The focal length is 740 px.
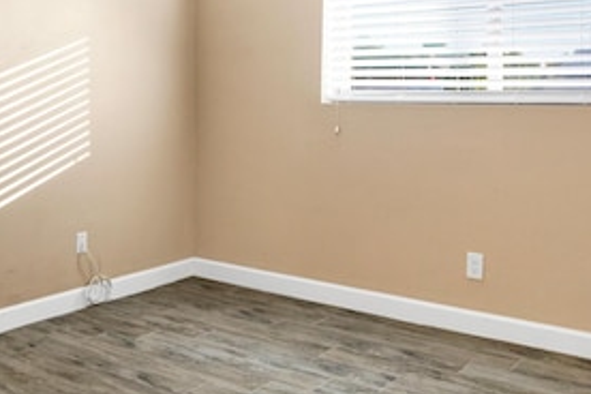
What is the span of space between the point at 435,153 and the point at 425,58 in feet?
1.59

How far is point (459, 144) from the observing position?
3.66m

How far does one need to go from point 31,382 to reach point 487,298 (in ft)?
6.87

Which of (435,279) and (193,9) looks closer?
(435,279)

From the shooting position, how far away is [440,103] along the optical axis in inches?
146

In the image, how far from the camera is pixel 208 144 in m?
4.64

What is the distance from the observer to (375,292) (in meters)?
4.04

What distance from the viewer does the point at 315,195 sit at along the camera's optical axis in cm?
421

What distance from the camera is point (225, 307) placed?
4133mm

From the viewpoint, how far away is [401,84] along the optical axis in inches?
151

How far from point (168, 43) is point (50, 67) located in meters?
0.90

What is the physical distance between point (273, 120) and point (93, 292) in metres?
1.39

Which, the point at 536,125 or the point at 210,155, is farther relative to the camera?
the point at 210,155

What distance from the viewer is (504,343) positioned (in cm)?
361

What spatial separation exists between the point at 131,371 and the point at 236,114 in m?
1.80

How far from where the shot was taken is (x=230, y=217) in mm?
4594

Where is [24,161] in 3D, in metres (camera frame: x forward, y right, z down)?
(3.67, -1.36, -0.18)

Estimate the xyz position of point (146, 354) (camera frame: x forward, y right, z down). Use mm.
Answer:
(3401, -668, 688)

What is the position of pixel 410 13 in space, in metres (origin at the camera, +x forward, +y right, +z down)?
(3.77, 0.59, -0.95)

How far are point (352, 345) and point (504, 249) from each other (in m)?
0.85
